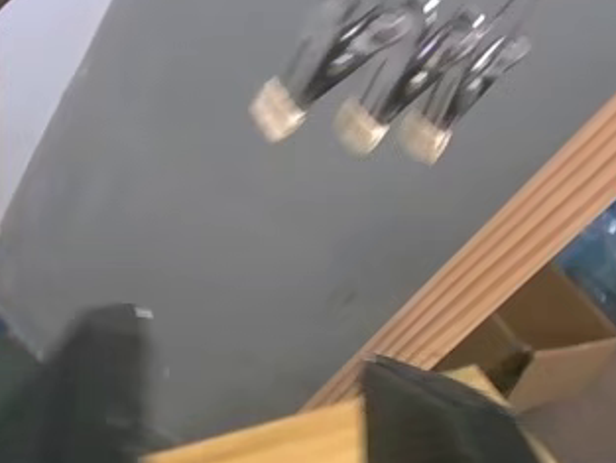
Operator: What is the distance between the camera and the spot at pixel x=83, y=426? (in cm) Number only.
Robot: 6.5
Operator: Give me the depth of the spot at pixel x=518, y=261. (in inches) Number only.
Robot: 23.8
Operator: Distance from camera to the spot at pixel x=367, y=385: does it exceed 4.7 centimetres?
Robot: Yes
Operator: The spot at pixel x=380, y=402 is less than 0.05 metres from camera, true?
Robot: No
